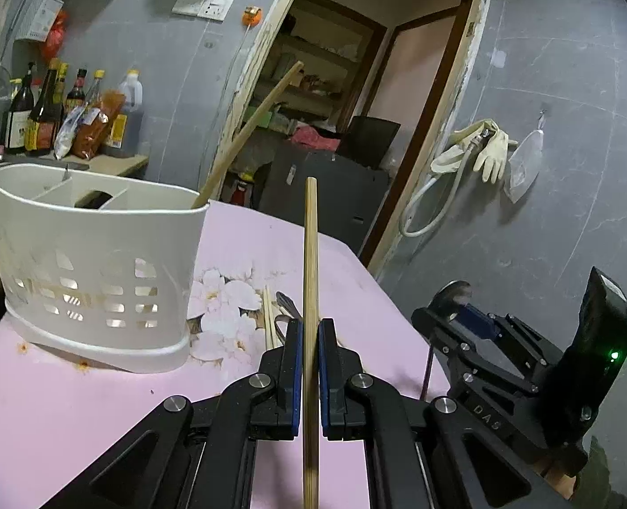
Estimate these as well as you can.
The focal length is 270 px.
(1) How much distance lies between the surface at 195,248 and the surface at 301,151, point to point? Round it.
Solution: They're about 119 centimeters apart.
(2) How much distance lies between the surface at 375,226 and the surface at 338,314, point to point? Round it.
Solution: They're about 88 centimeters apart.
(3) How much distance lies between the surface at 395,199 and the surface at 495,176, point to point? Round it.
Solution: They're about 44 centimeters apart.
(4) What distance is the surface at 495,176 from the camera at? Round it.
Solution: Estimated at 70 centimeters.
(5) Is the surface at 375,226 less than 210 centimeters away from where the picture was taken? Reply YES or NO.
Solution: YES
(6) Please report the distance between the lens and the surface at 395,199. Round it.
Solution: Maybe 107 centimeters.
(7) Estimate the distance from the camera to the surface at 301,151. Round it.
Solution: The surface at 301,151 sits about 125 centimeters away.
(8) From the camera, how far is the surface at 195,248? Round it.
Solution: Maybe 16 centimeters.
